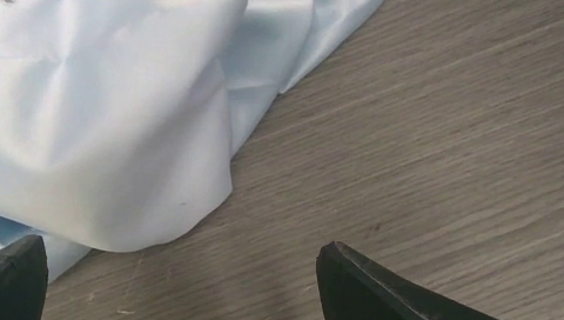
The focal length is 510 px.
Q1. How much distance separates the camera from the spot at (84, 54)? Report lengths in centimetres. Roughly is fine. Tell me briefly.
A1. In this image, the depth of the spot at (84, 54) is roughly 17cm.

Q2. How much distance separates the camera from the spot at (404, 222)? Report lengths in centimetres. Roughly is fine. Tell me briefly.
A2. In this image, the depth of the spot at (404, 222) is roughly 24cm.

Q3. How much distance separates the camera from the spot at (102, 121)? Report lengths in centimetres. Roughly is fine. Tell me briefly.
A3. In this image, the depth of the spot at (102, 121) is roughly 16cm.

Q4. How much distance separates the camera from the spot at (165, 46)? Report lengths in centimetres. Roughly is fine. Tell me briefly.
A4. In this image, the depth of the spot at (165, 46) is roughly 16cm.

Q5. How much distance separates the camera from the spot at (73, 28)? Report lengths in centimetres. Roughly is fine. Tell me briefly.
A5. In this image, the depth of the spot at (73, 28) is roughly 17cm.

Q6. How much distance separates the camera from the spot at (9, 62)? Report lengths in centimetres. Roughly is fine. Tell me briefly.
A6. In this image, the depth of the spot at (9, 62) is roughly 16cm.

